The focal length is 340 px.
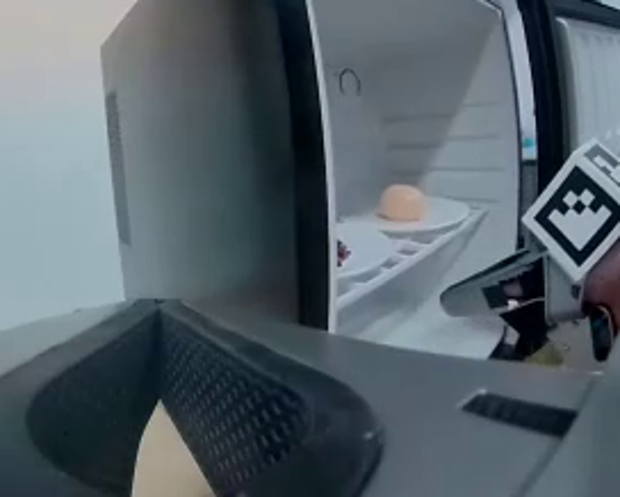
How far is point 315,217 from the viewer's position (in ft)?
0.584

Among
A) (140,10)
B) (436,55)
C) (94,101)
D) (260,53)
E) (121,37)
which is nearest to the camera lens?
(260,53)

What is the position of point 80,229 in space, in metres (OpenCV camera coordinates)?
(-0.573, -0.019, 0.767)

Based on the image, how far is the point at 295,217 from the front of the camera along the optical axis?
172mm

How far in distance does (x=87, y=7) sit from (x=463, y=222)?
3.165 feet

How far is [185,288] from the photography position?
27.9cm

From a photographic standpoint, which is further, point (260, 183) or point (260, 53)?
point (260, 183)

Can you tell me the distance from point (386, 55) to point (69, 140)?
0.745 metres

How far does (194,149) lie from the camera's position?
219 millimetres

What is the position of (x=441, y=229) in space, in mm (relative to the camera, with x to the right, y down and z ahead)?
(136, -15, 389)

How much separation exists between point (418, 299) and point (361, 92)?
327 mm

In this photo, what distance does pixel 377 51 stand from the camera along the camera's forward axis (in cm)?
47.7

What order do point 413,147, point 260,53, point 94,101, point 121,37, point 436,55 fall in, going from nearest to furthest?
point 260,53, point 121,37, point 436,55, point 413,147, point 94,101

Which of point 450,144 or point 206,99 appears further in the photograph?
point 450,144

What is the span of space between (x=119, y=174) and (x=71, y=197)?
1.706 ft

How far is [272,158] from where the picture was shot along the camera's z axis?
170 mm

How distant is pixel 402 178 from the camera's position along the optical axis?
0.552m

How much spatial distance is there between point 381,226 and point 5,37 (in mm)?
916

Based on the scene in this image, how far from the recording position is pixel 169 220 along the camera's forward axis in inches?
10.81

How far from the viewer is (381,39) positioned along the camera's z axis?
1.355 ft

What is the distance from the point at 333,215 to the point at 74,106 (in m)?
0.828

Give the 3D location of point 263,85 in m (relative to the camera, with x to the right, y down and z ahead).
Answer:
(-0.019, -0.078, 0.159)

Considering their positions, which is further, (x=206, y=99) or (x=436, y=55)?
(x=436, y=55)
